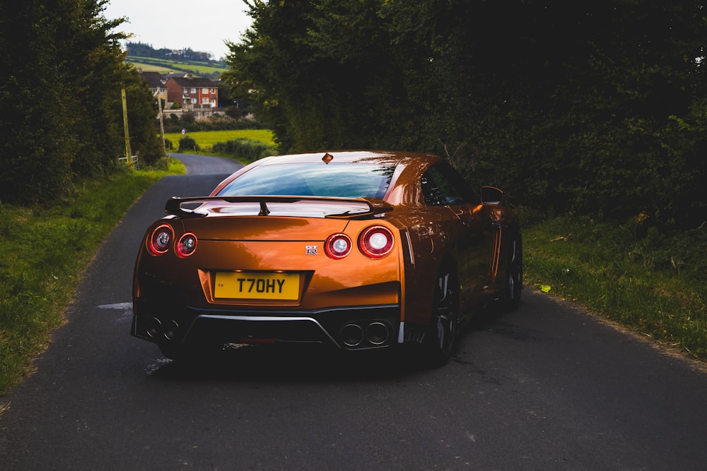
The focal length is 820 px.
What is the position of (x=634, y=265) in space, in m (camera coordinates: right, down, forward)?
(3.14, 0.34, 9.12)

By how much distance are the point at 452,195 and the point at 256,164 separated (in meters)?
1.54

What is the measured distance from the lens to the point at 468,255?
602cm

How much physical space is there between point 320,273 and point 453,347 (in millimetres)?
1528

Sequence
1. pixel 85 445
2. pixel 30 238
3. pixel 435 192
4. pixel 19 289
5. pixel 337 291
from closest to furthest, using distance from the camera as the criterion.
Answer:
1. pixel 85 445
2. pixel 337 291
3. pixel 435 192
4. pixel 19 289
5. pixel 30 238

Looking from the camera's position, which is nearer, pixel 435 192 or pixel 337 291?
pixel 337 291

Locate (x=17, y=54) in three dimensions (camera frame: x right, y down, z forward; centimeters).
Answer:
(-644, -348, 1562)

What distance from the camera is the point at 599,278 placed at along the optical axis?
882 cm

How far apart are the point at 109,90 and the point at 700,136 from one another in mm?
23902

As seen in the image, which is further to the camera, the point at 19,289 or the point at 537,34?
the point at 537,34

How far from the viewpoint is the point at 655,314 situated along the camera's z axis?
7000 millimetres

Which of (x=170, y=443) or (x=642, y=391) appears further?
(x=642, y=391)

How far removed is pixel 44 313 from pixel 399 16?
9218 millimetres

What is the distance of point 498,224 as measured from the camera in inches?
277

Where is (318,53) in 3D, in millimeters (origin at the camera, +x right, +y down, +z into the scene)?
(-1053, -5490, 24562)

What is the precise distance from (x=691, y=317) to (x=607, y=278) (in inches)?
74.1

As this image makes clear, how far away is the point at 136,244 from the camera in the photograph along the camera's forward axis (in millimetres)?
13188

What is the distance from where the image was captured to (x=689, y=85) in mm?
9516

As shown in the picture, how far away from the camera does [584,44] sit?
1129cm

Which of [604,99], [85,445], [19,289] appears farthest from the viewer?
[604,99]

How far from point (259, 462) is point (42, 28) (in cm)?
1460

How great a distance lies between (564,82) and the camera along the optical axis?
38.7ft

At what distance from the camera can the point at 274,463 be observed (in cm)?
367
